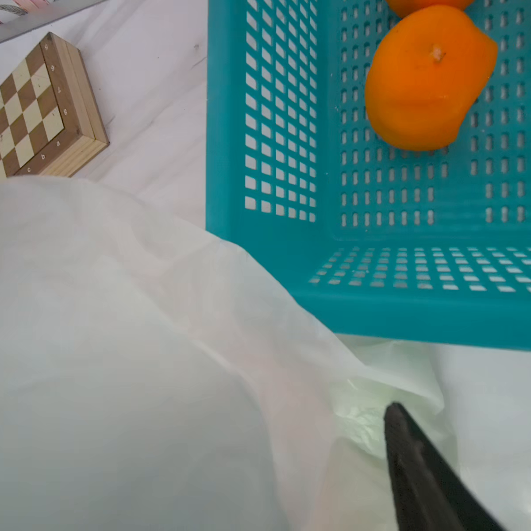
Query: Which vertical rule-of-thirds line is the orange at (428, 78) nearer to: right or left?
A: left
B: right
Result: B: right
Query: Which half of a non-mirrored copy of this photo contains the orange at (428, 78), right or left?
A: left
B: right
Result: B: right
